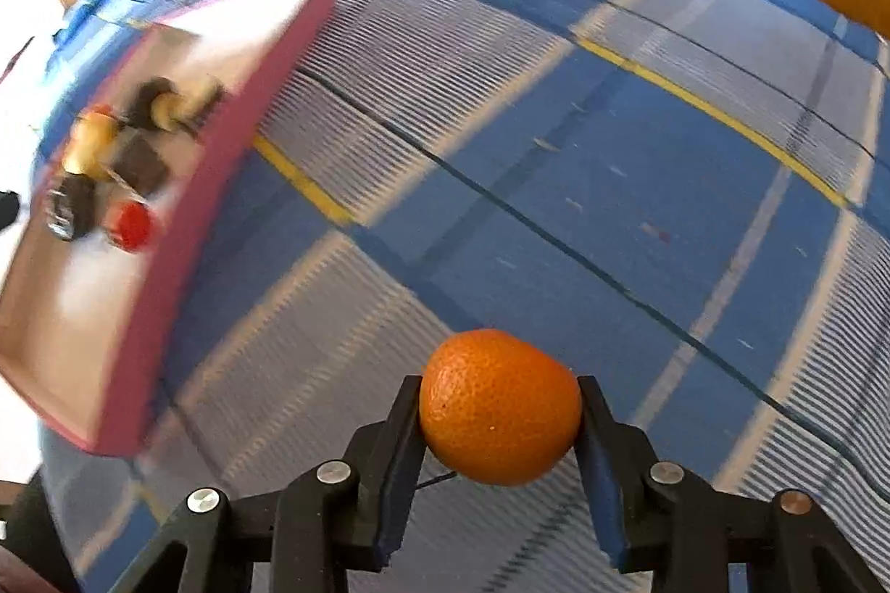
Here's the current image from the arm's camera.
Prompt: If a finger tracing straight across the picture must touch the orange @ (498,404) before the small red tomato @ (127,222), does it start from the left or right?
Response: Right

Prompt: Would the test x > width / 2 evaluate to true for the small red tomato @ (127,222)?
Response: No

Prompt: If you read the image row by row starting at the bottom edge, which of the orange @ (498,404) or the small red tomato @ (127,222) comes up first?
Response: The orange

